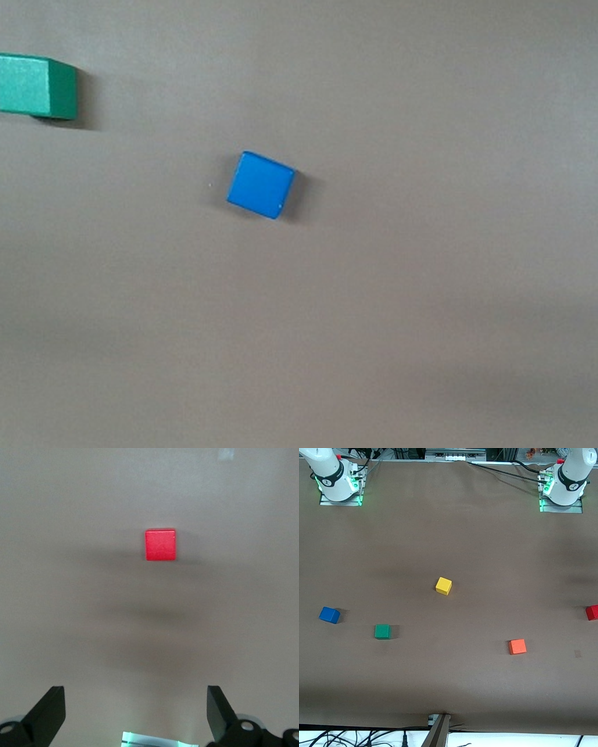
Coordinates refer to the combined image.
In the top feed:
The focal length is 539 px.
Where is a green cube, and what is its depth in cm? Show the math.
Pixel: (35, 85)
Endpoints: (32, 116), (38, 55)
Size in the image = √((38 - 32)² + (116 - 55)²) = 61 px
Actual size ≈ 5.3 cm
Distance = focal length · actual size / size in the image = 539 · 5.3 / 61 = 46.8 cm
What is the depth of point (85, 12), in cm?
50.8
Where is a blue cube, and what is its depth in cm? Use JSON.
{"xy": [261, 188], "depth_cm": 50.4}
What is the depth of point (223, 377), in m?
0.599
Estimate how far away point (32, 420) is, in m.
0.613
